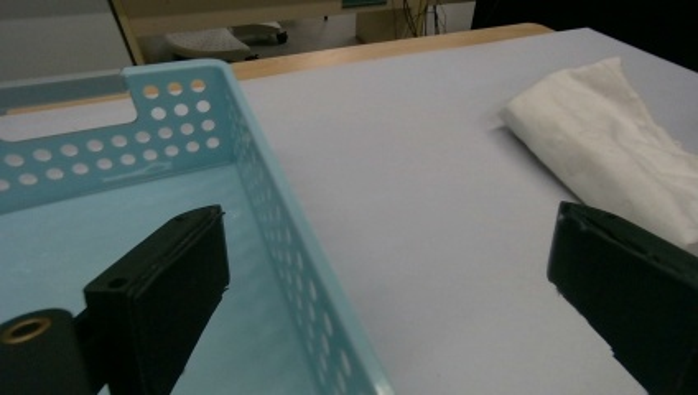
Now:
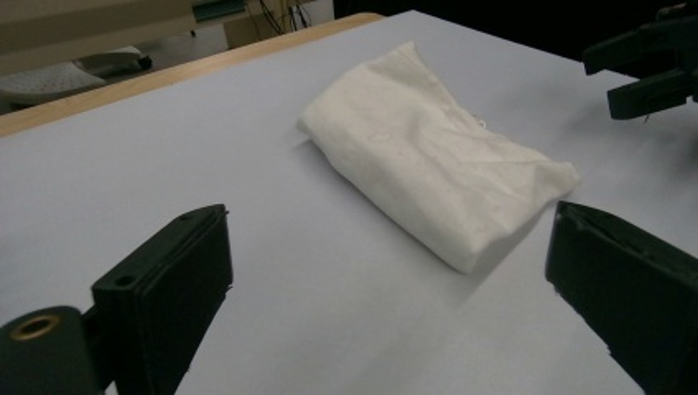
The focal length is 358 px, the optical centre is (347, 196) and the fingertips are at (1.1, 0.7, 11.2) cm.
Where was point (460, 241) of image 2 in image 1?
[671, 232]
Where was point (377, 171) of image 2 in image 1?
[586, 162]
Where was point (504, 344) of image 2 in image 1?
out of view
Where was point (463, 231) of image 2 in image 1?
[674, 224]
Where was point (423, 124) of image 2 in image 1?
[620, 133]
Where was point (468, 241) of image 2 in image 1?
[680, 234]
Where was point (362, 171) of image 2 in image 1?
[568, 160]
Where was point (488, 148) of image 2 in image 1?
[686, 165]
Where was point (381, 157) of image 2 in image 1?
[592, 150]
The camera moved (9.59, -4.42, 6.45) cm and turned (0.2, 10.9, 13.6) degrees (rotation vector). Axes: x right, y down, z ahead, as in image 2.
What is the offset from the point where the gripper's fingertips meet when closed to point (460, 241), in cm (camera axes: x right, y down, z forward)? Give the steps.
In image 1: (671, 232)
Lens distortion: small
With the camera's turn undone = (671, 232) rotated by (-0.2, -10.9, -13.6) degrees = (564, 169)
Shift in x = 564 - 460 = 104 px
Pixels from centre = 564 - 347 = 217 px
Depth = (focal length * move right - pixels from centre * move ahead) / shift = (358 * 9.59 - 217 * 6.45) / 104 = (3433.22 - 1399.65) / 104 = 2033.57 / 104 = 19.6 cm
Right of the camera = (x - centre x) * depth / focal length = (460 - 347) * 19.6 / 358 = 6.2 cm
Down from the camera = (y - centre y) * depth / focal length = (241 - 196) * 19.6 / 358 = 2.5 cm
Offset = (right, down, depth) - fingertips = (6.2, 2.5, 19.6) - (1.1, 0.7, 11.2) = (5.1, 1.8, 8.4) cm
Is that point where the fingertips would close? no
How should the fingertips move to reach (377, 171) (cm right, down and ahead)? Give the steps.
In image 1: (586, 162)
Lens distortion: small
With the camera's turn undone = (586, 162) rotated by (-0.2, -10.9, -13.6) degrees = (486, 124)
Shift in x = 486 - 377 = 109 px
Pixels from centre = 486 - 347 = 139 px
Depth = (focal length * move right - pixels from centre * move ahead) / shift = (358 * 9.59 - 139 * 6.45) / 109 = (3433.22 - 896.55) / 109 = 2536.67 / 109 = 23.3 cm
Right of the camera = (x - centre x) * depth / focal length = (377 - 347) * 23.3 / 358 = 2.0 cm
Down from the camera = (y - centre y) * depth / focal length = (171 - 196) * 23.3 / 358 = -1.6 cm
Offset = (right, down, depth) - fingertips = (2.0, -1.6, 23.3) - (1.1, 0.7, 11.2) = (0.9, -2.3, 12.1) cm
Is that point where the fingertips would close? no
